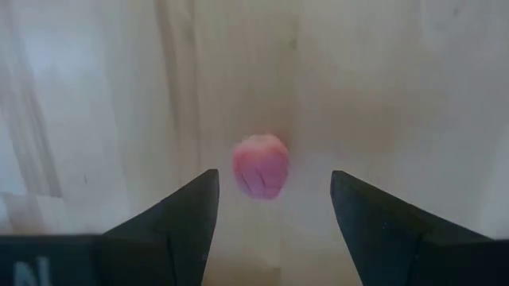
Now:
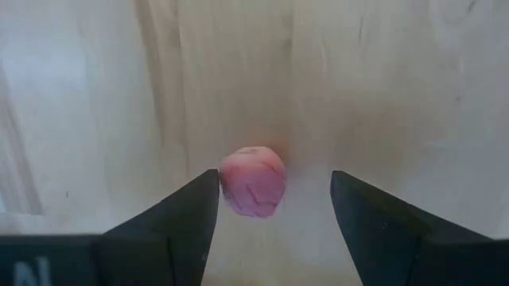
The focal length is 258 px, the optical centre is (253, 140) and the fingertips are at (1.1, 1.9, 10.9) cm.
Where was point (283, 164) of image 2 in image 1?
[287, 151]
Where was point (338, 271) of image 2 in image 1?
[335, 250]
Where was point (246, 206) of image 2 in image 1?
[255, 188]
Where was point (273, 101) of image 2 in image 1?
[279, 95]
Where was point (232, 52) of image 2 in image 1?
[242, 50]
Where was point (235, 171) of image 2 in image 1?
[245, 156]
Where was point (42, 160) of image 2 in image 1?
[63, 147]
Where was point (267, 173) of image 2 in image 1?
[273, 159]
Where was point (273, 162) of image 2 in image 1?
[278, 149]
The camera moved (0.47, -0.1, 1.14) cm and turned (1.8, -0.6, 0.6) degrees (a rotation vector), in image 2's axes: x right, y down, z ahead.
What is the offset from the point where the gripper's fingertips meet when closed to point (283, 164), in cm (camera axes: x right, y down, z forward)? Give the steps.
In image 1: (287, 151)
Lens distortion: small
Corrected for the turn = (287, 151) rotated by (-1.8, 0.6, -0.6) degrees = (290, 159)
Shift in x = 290 - 283 = 7 px, too small to triangulate
Depth ≈ 10.8 cm
Right of the camera = (x - centre x) × depth / focal length = (283 - 253) × 10.8 / 258 = 1.3 cm
Down from the camera = (y - centre y) × depth / focal length = (164 - 140) × 10.8 / 258 = 1.0 cm
From the fingertips = (right, down, depth) - fingertips = (1.3, 1.0, 10.8) - (1.1, 1.9, 10.9) = (0.2, -0.9, -0.1) cm
Is that point where the fingertips would close? yes
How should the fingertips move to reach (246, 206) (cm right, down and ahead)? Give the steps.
In image 1: (255, 188)
Lens distortion: small
Corrected for the turn = (255, 188) rotated by (-1.8, 0.6, -0.6) degrees = (258, 196)
Shift in x = 258 - 246 = 12 px
Pixels from centre = 258 - 253 = 5 px
Depth = (focal length × move right - pixels from centre × move ahead) / shift = (258 × 0.47 - 5 × 1.14) / 12 = (121.26 - 5.7) / 12 = 115.56 / 12 = 9.6 cm
Right of the camera = (x - centre x) × depth / focal length = (246 - 253) × 9.6 / 258 = -0.3 cm
Down from the camera = (y - centre y) × depth / focal length = (206 - 140) × 9.6 / 258 = 2.5 cm
From the fingertips = (right, down, depth) - fingertips = (-0.3, 2.5, 9.6) - (1.1, 1.9, 10.9) = (-1.4, 0.6, -1.3) cm
Is that point where the fingertips would close? yes
